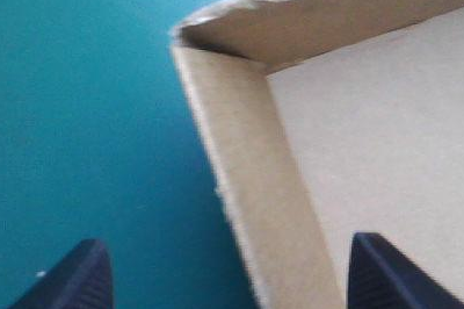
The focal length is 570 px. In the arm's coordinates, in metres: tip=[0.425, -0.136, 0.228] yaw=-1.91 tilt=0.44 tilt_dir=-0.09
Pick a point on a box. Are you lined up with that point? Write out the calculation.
Box: pixel (408, 94)
Where the gripper would land: (265, 213)
Error right in the picture ≈ 0.066 m
Error up in the picture ≈ 0.052 m
Picture right, in the arm's axes = (cos(yaw), sin(yaw)) = (cos(-1.91), sin(-1.91)) = (-0.333, -0.943)
Picture up, in the arm's axes = (-sin(yaw), cos(yaw)) = (0.943, -0.333)
Move = error right · picture right + error up · picture up = 0.066 · (-0.333, -0.943) + 0.052 · (0.943, -0.333) = (0.027, -0.080) m
New position = tip + move = (0.425, -0.136) + (0.027, -0.080) = (0.452, -0.216) m
Length of the move = √(0.027² + (-0.080)²) = 0.084 m
Lined up (within 0.02 m)? 0.084 ≥ 0.02, so no
